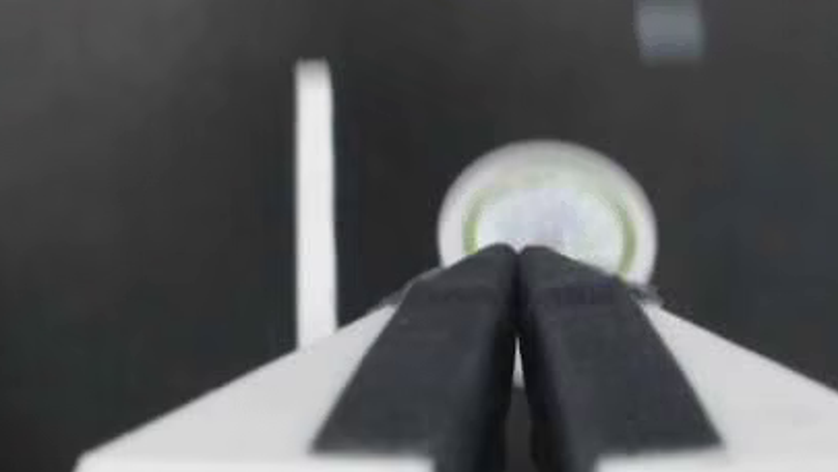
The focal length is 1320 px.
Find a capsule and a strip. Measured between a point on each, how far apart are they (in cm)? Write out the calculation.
Capsule: at (547, 210), depth ≈ 35.0 cm
Strip: at (313, 201), depth ≈ 35.2 cm
Offset in the image plane ≈ 6.2 cm
Depth offset = 35.2 - 35.0 = 0.2 cm
Total distance = √(offset in the image plane² + depth offset²) = √(6.2² + 0.2²) = 6.2 cm
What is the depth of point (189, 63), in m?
0.379
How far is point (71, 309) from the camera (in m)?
0.333
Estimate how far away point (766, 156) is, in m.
0.364
